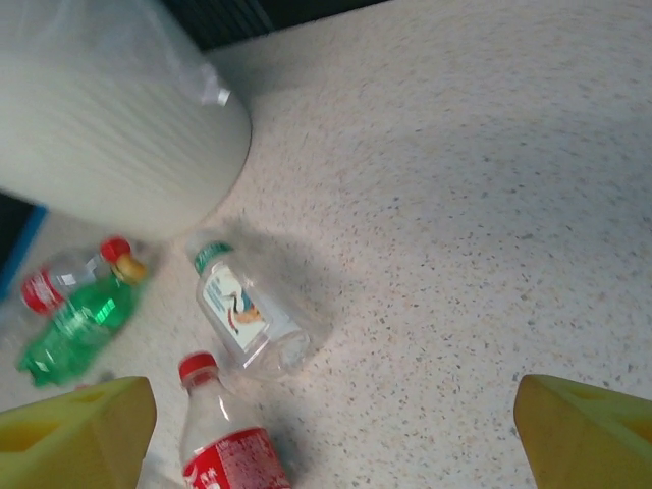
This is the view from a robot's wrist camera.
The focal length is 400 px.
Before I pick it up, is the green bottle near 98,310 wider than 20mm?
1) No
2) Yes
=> 2)
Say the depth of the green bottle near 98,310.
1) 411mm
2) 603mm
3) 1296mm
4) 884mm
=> 1)
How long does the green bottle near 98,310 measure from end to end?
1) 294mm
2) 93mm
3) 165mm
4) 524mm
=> 3)
